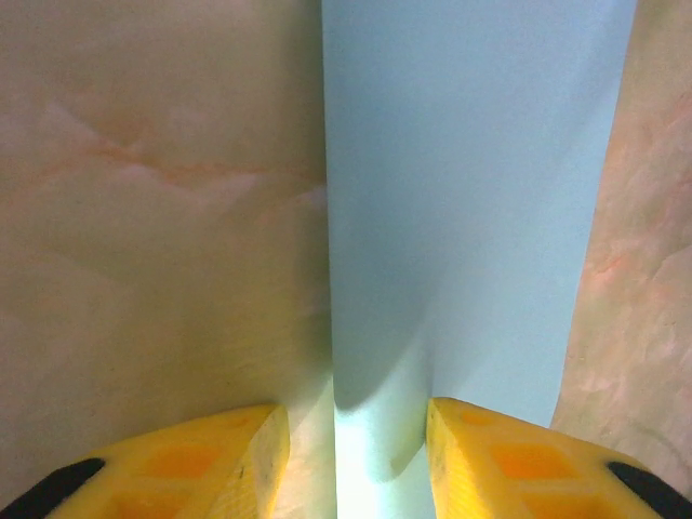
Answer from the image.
Q: whats closer to the camera the sheet at (465,217) or the spot at pixel (156,314)
A: spot at pixel (156,314)
Q: whats closer to the camera the spot at pixel (189,446) or the spot at pixel (688,349)
A: spot at pixel (189,446)
Q: whats closer to the camera the spot at pixel (426,254) or the spot at pixel (519,469)
A: spot at pixel (519,469)
